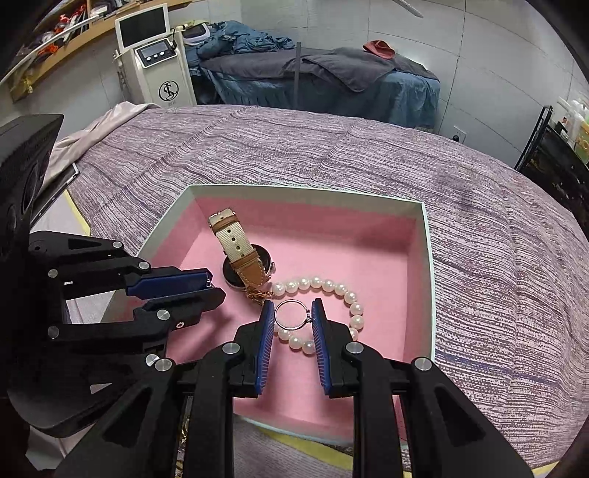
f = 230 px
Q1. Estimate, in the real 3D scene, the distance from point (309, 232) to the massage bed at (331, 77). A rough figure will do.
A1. ~69 centimeters

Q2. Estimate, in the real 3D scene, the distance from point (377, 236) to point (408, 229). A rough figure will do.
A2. ~3 centimeters

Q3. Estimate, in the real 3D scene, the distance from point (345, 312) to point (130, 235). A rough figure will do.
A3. ~25 centimeters

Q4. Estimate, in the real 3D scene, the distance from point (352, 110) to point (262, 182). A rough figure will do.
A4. ~62 centimeters

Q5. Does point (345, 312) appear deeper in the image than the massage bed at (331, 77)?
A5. Nope

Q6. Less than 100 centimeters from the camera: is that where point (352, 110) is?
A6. Yep

